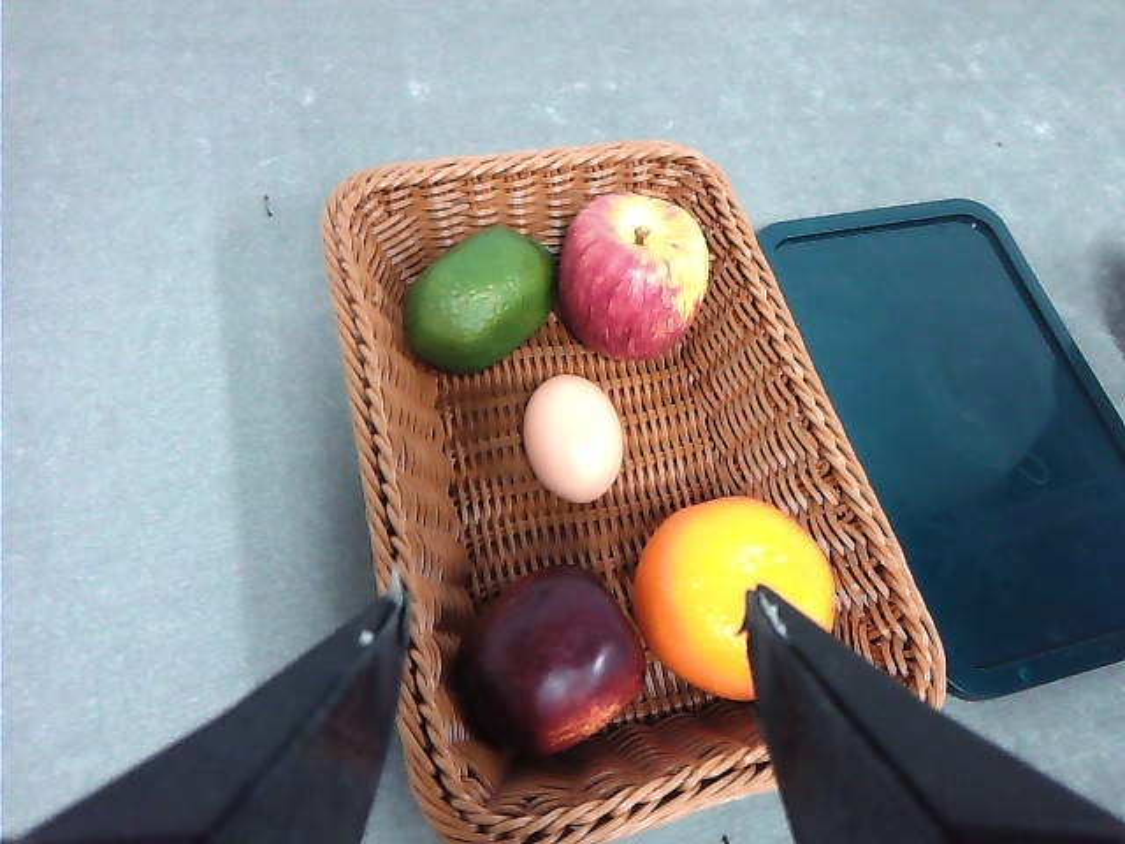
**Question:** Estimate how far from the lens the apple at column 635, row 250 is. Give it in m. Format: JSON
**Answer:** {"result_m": 0.352}

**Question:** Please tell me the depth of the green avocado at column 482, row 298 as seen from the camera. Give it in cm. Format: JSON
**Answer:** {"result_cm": 35.3}

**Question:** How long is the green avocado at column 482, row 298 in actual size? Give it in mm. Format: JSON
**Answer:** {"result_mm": 75}

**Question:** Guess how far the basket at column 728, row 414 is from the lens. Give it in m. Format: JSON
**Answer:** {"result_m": 0.386}

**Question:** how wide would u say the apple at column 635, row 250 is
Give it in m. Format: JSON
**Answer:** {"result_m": 0.067}

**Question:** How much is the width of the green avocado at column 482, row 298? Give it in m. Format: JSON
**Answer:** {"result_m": 0.053}

